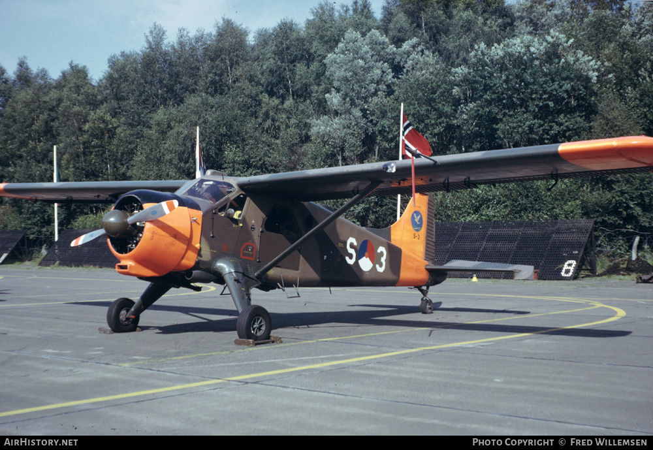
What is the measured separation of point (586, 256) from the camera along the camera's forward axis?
93.9 ft

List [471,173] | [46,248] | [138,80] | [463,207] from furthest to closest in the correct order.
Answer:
[138,80], [46,248], [463,207], [471,173]

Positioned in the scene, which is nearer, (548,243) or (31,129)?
(548,243)

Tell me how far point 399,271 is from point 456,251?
58.8ft

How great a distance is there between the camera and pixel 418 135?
1057 cm

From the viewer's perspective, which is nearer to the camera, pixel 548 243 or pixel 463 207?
pixel 548 243

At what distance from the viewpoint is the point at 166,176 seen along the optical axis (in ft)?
178

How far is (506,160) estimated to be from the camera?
30.9ft

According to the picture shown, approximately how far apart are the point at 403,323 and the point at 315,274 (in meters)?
2.30

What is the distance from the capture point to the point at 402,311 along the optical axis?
1502 cm

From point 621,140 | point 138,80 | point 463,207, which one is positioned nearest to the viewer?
point 621,140

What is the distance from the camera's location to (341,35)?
71812mm

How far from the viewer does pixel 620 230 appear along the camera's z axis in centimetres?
3212

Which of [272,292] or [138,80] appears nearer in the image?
[272,292]

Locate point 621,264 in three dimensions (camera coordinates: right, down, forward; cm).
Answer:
(1551, 210, 3000)

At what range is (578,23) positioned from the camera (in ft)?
177

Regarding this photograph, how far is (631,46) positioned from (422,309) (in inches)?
1695

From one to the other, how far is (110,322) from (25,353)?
2207 mm

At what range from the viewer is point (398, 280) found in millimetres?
13844

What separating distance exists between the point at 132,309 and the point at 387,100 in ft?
147

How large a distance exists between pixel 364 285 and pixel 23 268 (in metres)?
34.2

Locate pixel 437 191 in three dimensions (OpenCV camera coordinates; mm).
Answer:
(2288, -698, 11719)

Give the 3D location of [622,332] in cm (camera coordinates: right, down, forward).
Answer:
(563, 204, 1085)
